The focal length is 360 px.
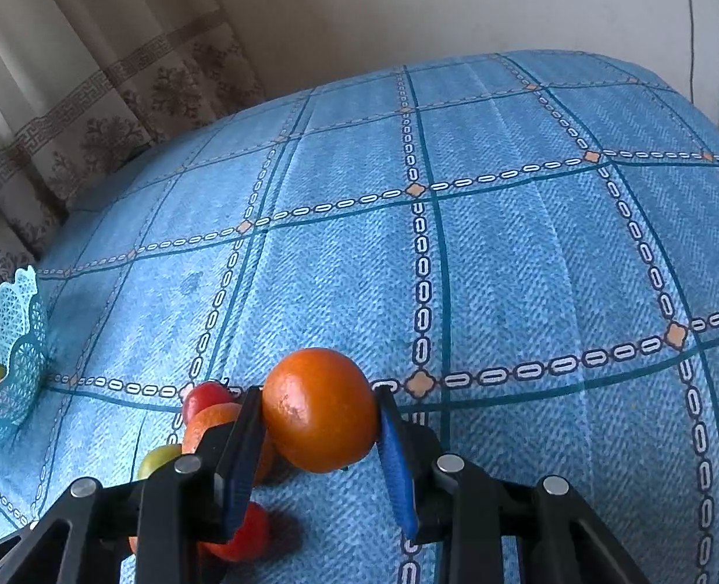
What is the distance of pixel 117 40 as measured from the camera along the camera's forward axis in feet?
1.49

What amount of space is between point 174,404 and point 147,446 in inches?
1.19

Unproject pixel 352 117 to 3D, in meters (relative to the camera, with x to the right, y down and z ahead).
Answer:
(-0.004, -0.169, 0.320)

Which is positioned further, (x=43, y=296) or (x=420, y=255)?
(x=43, y=296)

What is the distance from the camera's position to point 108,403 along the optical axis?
18.3cm

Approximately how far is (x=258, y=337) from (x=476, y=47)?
104.5 centimetres

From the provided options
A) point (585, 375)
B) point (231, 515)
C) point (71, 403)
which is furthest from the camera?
point (71, 403)

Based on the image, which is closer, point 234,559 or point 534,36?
point 234,559

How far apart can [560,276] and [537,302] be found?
0.80 inches

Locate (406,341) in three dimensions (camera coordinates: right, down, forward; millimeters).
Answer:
(22, 23, 162)

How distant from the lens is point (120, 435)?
0.17 metres

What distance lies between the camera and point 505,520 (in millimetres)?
65

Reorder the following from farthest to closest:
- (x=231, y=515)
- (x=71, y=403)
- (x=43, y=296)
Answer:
(x=43, y=296) → (x=71, y=403) → (x=231, y=515)

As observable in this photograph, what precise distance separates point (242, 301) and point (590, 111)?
305 millimetres

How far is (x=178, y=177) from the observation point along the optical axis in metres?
0.34

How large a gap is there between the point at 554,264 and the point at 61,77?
71.5cm

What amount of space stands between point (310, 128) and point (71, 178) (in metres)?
0.41

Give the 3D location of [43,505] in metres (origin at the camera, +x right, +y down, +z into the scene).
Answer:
(-0.214, 0.148, 0.139)

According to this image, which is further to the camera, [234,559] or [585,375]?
[585,375]

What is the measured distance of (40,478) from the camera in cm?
15.4

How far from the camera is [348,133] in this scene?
29.7cm

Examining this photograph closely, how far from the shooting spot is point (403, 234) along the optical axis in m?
0.20

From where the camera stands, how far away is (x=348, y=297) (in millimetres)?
188
